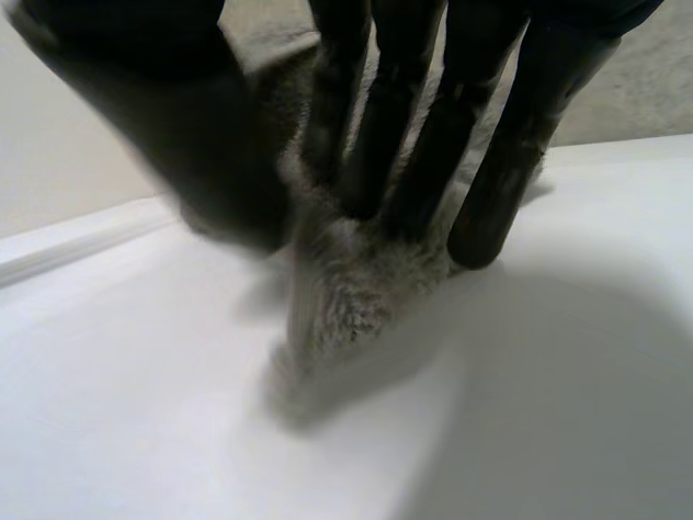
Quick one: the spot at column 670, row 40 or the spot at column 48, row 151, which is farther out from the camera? The spot at column 48, row 151.
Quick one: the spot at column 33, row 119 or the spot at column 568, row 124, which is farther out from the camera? The spot at column 33, row 119.
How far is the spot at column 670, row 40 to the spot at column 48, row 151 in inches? 29.5 inches.
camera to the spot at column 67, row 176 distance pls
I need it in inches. 24.1 inches.
